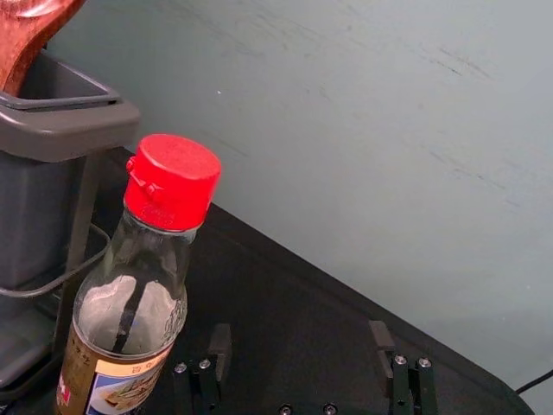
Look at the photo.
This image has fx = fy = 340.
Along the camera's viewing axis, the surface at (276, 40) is 24.0 inches out.
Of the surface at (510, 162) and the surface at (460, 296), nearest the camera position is the surface at (510, 162).
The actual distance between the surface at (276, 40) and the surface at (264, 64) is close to 1.8 inches.
